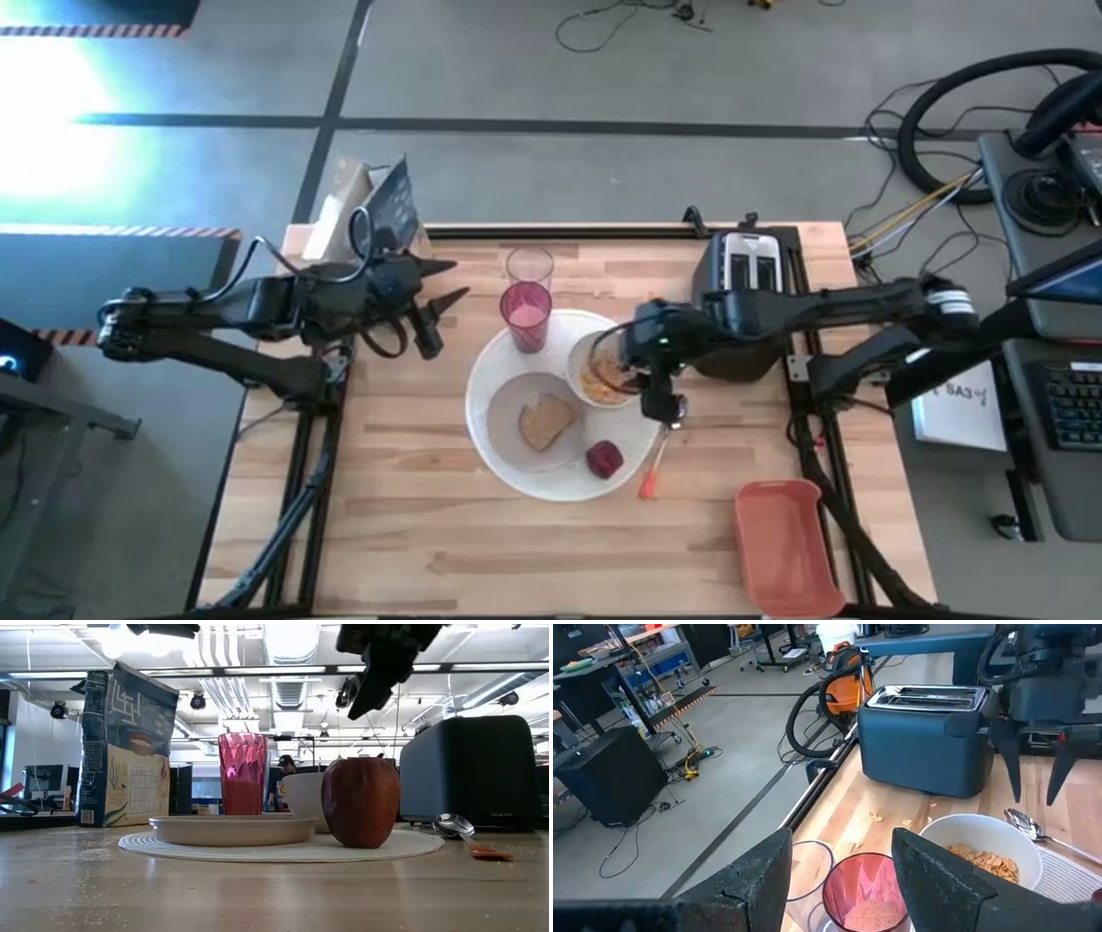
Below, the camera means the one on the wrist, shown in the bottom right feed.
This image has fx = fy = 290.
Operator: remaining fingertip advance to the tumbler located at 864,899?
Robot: Approximately 18.5 cm.
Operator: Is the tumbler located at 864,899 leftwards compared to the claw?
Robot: No.
